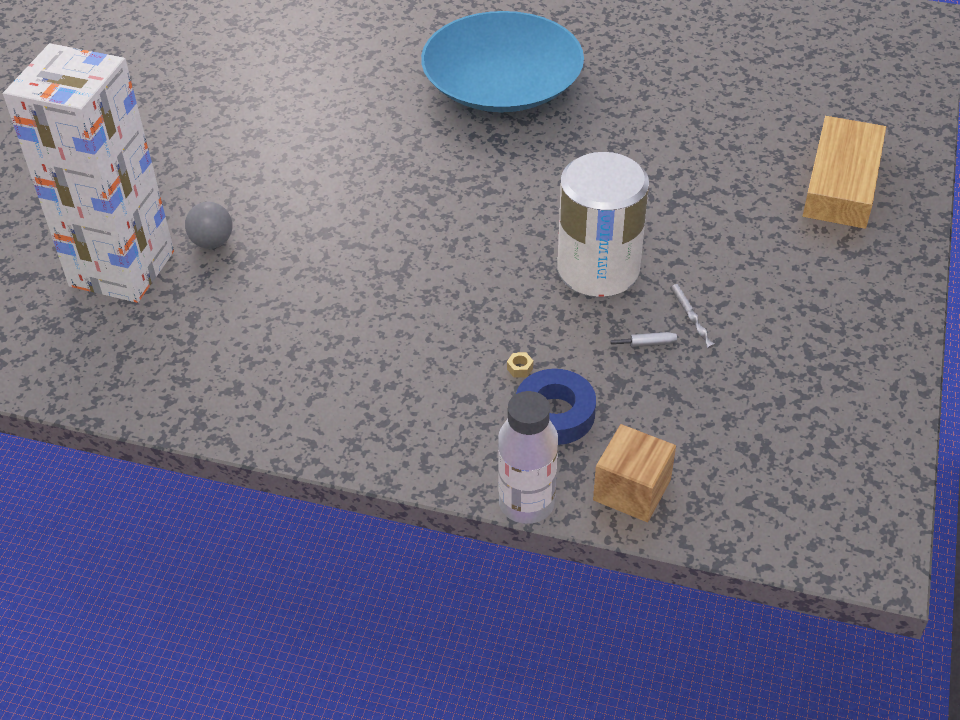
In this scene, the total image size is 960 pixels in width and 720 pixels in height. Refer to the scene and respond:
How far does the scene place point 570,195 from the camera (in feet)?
3.60

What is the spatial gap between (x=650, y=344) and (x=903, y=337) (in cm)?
21.8

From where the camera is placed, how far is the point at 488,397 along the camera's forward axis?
1092mm

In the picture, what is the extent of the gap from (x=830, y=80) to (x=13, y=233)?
2.735 ft

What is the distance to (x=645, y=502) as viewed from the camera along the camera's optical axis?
988 mm

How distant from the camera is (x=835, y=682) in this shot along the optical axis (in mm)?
1761

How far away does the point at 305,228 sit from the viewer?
1.24 metres

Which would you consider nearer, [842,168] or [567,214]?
[567,214]

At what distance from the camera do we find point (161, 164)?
130.1 cm

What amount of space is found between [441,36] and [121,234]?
44.6 centimetres

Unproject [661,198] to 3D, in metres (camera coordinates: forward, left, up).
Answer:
(1.257, -0.173, 0.154)

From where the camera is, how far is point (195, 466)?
106.6 cm

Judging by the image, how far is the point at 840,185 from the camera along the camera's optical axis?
1.22 metres

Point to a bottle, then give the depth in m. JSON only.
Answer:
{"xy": [527, 459], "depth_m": 0.948}

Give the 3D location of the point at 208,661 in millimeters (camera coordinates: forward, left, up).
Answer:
(1796, 369, -410)

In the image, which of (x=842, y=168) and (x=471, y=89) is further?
(x=471, y=89)

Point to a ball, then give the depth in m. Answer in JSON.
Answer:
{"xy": [208, 225], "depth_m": 1.187}

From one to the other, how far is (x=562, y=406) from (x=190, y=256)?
1.250ft

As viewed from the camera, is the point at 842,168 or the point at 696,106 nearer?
the point at 842,168
